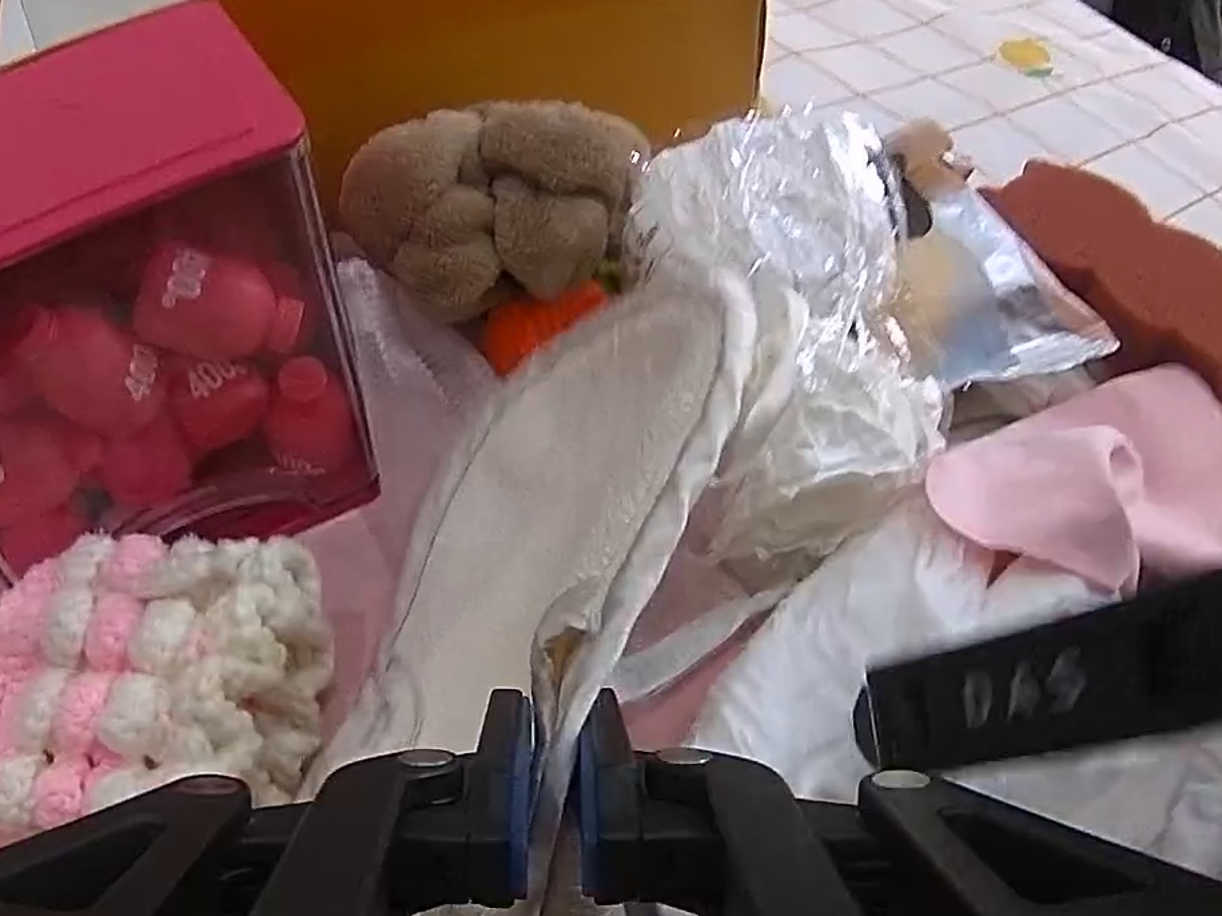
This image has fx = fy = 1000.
If the gripper were directly over the brown sponge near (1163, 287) but should be over the brown plush toy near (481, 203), which way should it shift to correct the error, right or left?
=> left
If the arms must not cross, with one working from the image's left and the other from its right, which object goes to the right arm, the brown plush toy or the brown sponge?
=> the brown sponge
